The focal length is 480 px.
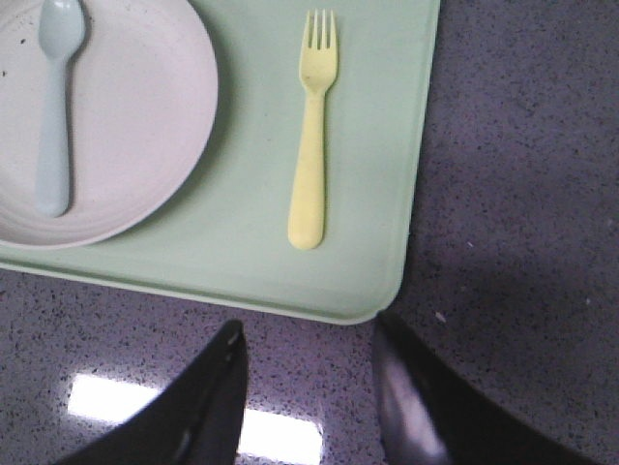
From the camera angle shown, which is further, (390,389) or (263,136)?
(263,136)

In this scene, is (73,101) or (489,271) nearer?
(489,271)

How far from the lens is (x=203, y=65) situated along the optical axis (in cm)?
30.2

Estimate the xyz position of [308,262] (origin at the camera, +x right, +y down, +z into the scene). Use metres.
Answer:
(0.001, 0.025, 0.297)

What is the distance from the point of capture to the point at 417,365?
0.09 meters

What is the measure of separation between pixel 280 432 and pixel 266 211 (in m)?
0.13

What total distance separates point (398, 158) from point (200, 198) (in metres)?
0.13

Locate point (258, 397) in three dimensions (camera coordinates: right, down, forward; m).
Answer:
(-0.029, 0.105, 0.285)

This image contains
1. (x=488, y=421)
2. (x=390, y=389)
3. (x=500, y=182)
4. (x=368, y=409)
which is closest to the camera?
(x=488, y=421)

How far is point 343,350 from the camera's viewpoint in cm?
28.7

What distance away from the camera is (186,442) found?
0.218ft

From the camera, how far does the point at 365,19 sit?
1.074 feet

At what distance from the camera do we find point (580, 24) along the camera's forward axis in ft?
1.06

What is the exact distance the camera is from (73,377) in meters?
0.29

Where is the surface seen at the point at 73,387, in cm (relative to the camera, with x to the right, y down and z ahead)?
(-14.1, 10.0, 29.1)

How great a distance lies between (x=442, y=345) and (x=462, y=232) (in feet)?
0.23

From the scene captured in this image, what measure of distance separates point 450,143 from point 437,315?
0.11 meters

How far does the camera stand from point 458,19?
1.072 ft

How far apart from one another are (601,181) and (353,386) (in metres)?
0.20

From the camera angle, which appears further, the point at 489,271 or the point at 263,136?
the point at 263,136

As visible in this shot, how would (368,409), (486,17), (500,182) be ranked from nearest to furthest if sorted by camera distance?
(368,409) → (500,182) → (486,17)

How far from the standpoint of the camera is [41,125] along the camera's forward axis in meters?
0.32

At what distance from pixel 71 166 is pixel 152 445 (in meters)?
0.28
